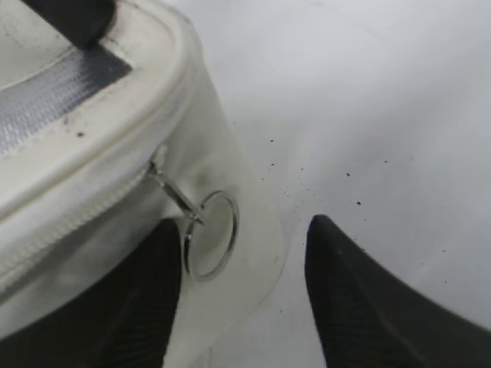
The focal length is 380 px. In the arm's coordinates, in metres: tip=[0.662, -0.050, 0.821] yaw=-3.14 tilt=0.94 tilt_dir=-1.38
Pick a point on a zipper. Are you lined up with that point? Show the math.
Zipper: pixel (69, 222)
Where the gripper would land if it went straight down: (282, 294)
Gap right in the picture ≈ -0.025 m
Gap up in the picture ≈ -0.006 m (measured parallel to the ground, though from here the point appears above the landing spot)
Picture right, in the arm's axes = (cos(yaw), sin(yaw)) = (cos(-3.14), sin(-3.14)) = (-1.000, -0.002)
Picture up, in the arm's axes = (-sin(yaw), cos(yaw)) = (0.002, -1.000)
Move = gap right × picture right + gap up × picture up = -0.025 × (-1.000, -0.002) + (-0.006) × (0.002, -1.000) = (0.025, 0.006) m
Goal = tip + move = (0.662, -0.050) + (0.025, 0.006) = (0.687, -0.044) m
Distance to move = √(0.025² + 0.006²) = 0.026 m
Lined up (within 0.02 m)? 0.026 ≥ 0.02, so no
